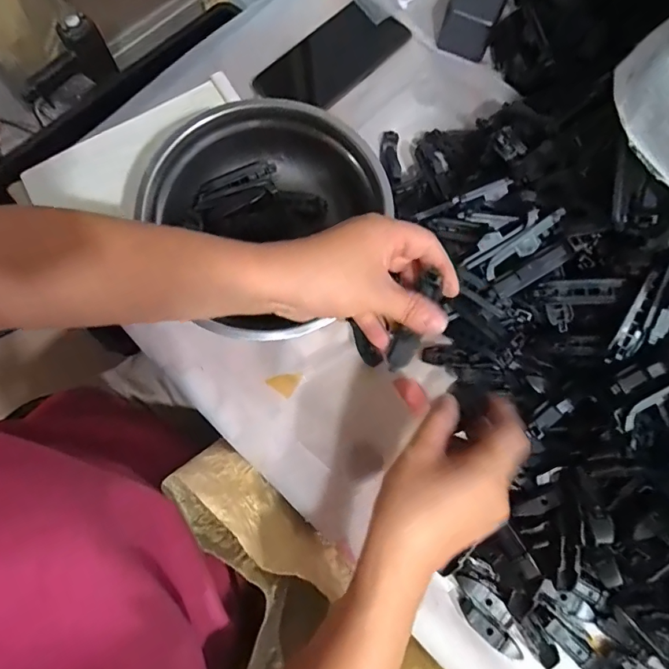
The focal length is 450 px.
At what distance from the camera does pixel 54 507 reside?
0.701 ft

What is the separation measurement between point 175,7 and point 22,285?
1156 millimetres

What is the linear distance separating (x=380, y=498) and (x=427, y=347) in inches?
6.57

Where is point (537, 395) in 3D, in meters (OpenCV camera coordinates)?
(0.171, 0.051, 0.379)

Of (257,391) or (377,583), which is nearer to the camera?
(377,583)

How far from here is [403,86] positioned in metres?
0.456

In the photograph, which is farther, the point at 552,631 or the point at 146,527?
the point at 552,631

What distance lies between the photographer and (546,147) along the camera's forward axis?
0.359 m

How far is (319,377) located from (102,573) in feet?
0.686

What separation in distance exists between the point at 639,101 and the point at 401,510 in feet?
1.002

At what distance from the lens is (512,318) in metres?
0.377

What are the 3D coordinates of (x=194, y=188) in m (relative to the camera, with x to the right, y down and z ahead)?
(-0.126, -0.132, 0.407)

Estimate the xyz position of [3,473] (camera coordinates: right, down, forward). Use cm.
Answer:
(-14.9, 6.3, 20.3)

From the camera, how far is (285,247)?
26.9cm

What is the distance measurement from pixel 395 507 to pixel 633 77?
13.05 inches

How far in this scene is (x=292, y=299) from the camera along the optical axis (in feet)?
0.889

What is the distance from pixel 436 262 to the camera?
29.2 centimetres

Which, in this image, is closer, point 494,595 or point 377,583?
point 377,583

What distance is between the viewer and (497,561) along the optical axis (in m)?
0.342

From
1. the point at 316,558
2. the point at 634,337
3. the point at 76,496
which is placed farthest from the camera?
the point at 316,558

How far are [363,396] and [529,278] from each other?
0.544 feet

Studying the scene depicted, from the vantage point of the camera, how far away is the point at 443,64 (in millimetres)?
479

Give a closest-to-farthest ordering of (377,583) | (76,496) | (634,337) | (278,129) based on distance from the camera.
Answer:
1. (76,496)
2. (377,583)
3. (634,337)
4. (278,129)
